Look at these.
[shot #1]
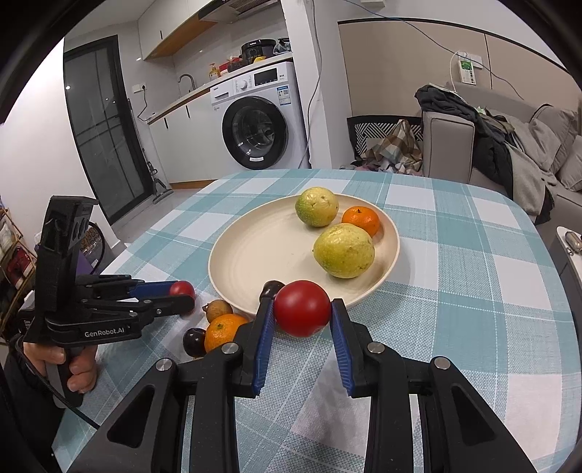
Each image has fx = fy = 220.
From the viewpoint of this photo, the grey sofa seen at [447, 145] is 0.63 m away.
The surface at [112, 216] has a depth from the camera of 1.63 m.
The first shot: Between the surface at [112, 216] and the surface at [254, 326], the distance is 2.48 m.
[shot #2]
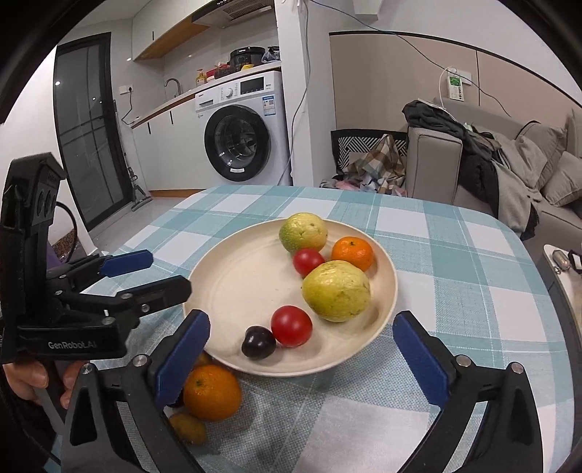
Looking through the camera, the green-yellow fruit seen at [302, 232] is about 0.22 m away.
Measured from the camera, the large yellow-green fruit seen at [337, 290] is 0.15 m away.
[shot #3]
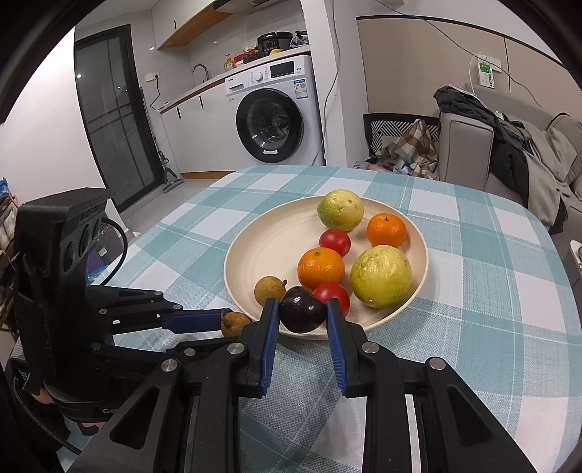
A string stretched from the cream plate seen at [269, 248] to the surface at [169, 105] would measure 2.25 m.
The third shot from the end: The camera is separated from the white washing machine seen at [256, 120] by 1.31 m.
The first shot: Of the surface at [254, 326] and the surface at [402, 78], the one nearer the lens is the surface at [254, 326].
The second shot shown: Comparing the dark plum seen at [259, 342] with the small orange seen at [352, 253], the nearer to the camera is the dark plum.
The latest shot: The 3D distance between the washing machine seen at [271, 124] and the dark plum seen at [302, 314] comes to 1.55 m.
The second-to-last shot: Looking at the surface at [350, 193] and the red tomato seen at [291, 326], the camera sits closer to the red tomato seen at [291, 326].
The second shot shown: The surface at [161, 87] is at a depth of 1.58 m.
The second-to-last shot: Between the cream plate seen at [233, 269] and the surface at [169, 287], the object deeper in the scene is the cream plate seen at [233, 269].
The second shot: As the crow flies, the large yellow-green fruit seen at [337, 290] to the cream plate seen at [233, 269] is 0.14 m.
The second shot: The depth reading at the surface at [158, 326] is 0.19 m.
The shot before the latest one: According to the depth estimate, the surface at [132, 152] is 1.64 m from the camera.
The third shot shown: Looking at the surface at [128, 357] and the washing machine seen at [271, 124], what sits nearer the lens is the surface at [128, 357].
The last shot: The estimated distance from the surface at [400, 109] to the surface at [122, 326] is 1.69 m.
